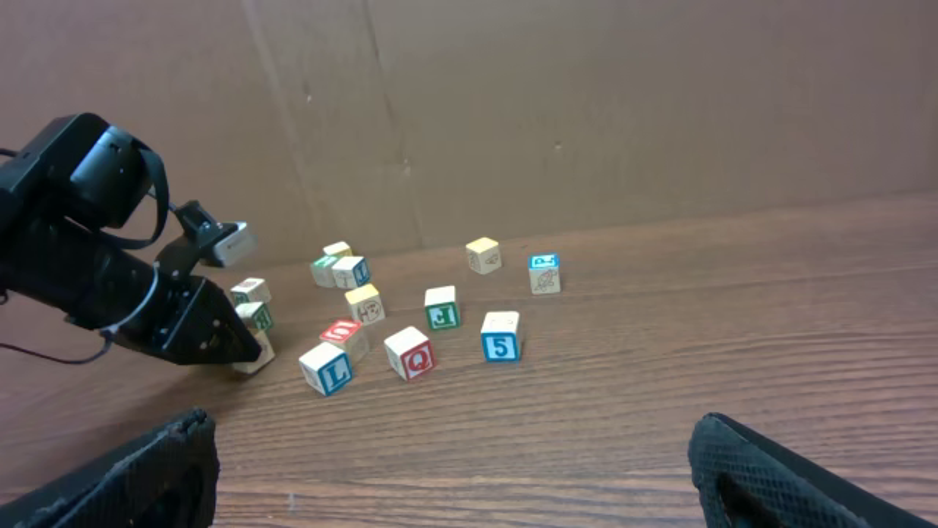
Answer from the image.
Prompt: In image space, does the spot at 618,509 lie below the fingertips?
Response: Yes.

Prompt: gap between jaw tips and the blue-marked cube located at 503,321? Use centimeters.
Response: Around 31.1 cm, I'd say.

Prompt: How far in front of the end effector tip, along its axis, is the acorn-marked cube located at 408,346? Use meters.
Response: 0.261 m forward.

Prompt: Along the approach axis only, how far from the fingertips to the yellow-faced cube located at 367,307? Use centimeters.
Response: About 35.4 cm.

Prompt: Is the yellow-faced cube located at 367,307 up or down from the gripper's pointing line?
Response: It's down in the gripper's frame.

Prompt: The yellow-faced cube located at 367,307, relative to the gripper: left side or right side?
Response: Left, that's it.

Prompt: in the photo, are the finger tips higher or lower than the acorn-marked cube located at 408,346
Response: In the photo, the finger tips appear lower than the acorn-marked cube located at 408,346.

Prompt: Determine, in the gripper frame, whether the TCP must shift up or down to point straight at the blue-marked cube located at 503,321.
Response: The gripper should go down.

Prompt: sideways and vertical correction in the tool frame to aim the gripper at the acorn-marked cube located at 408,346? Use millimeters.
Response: Go 49 mm left and 159 mm down.

